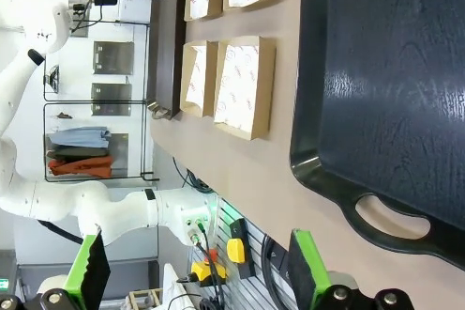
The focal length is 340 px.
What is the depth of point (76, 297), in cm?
9.3
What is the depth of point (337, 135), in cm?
33.3
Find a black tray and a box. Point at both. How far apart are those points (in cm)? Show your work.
Black tray: pixel (391, 123), depth ≈ 26.6 cm
Box: pixel (246, 57), depth ≈ 48.0 cm
Difference in the image plane ≈ 14.6 cm
Depth difference = 48.0 - 26.6 = 21.4 cm
Distance = √(difference in the image plane² + depth difference²) = √(14.6² + 21.4²) = 25.9 cm
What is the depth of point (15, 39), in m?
3.591
